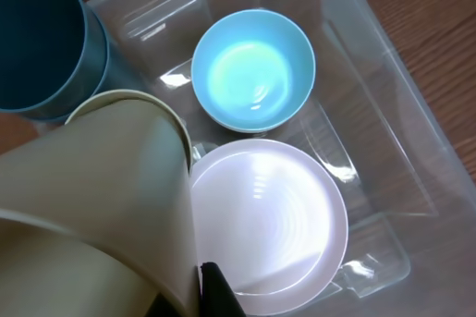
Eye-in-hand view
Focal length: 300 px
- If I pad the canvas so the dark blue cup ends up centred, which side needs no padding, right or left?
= right
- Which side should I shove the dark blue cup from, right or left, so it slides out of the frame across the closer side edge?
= right
